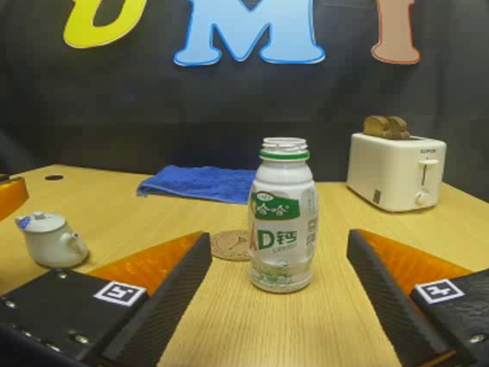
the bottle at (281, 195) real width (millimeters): 56
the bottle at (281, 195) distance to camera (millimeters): 217
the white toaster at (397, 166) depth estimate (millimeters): 430
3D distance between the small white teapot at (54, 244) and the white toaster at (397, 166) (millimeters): 492
